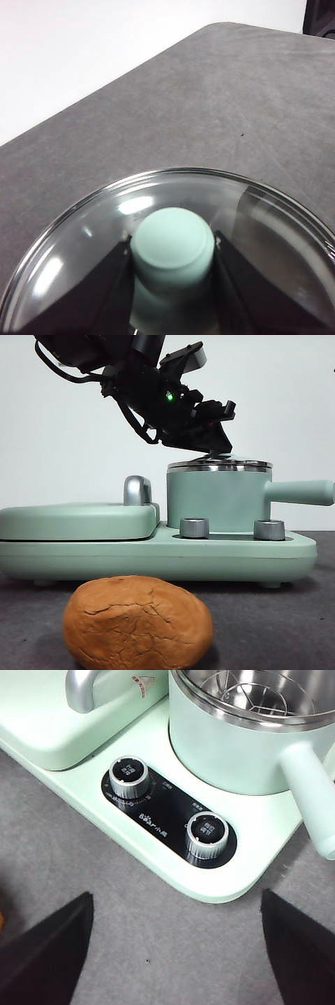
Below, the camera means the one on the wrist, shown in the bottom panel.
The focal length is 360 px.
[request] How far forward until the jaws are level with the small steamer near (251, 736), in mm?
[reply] 162 mm
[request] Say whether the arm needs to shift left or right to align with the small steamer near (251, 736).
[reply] right
